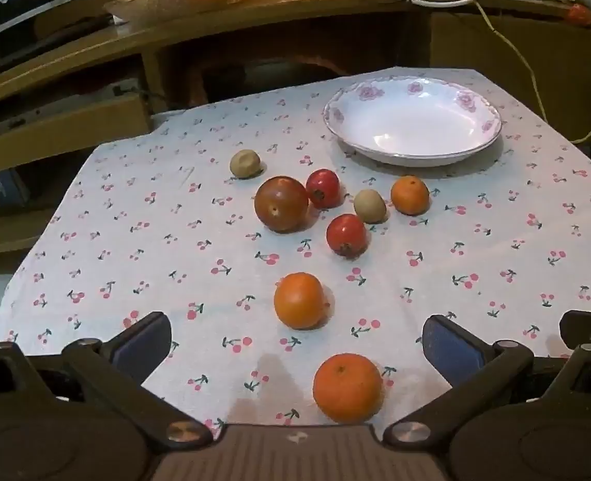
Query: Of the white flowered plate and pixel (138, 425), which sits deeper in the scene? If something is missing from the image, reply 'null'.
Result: white flowered plate
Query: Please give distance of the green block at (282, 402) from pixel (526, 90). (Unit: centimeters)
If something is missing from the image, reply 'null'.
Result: null
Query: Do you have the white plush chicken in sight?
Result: No
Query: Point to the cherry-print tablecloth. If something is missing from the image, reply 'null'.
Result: (501, 262)
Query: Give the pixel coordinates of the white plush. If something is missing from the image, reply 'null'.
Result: null
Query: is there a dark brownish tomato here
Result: Yes
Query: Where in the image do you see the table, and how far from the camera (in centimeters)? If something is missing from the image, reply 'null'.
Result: (87, 256), 30.0 cm
